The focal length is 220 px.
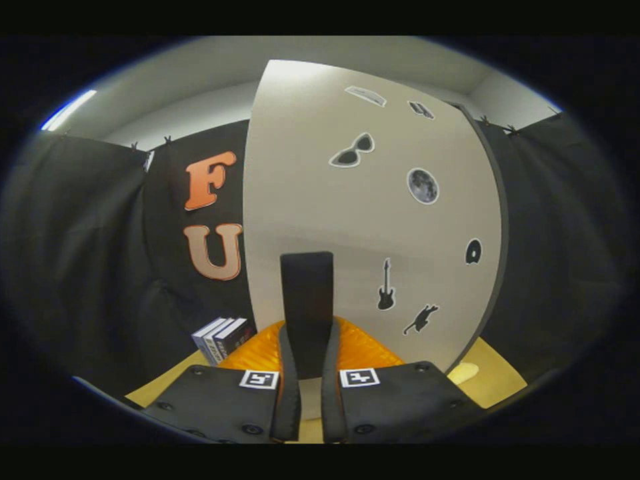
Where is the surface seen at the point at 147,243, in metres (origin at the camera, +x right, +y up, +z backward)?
(-0.856, -0.010, -0.841)

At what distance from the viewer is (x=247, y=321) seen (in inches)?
24.06

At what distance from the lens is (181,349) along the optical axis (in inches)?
30.42

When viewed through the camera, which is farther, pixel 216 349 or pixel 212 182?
pixel 212 182

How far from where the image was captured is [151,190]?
2.913 ft

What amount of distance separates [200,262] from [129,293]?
1.429 ft

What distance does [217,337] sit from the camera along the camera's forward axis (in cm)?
47.7

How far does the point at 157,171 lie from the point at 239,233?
0.717m

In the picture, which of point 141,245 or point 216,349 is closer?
point 216,349

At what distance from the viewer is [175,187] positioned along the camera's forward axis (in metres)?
0.905

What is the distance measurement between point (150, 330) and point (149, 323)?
0.131ft

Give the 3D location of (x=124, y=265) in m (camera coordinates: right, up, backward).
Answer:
(-0.931, -0.124, -0.720)

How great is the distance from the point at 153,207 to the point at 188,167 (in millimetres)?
304

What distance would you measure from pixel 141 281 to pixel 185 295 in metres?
0.250

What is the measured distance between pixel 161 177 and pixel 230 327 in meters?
0.973

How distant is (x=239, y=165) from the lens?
869 mm

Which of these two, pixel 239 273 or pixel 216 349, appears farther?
pixel 239 273

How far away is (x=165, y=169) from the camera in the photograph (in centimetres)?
91.3

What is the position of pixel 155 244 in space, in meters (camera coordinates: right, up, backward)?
(-0.810, -0.015, -0.853)

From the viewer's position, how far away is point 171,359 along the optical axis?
72.4cm

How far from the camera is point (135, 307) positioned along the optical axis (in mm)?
703
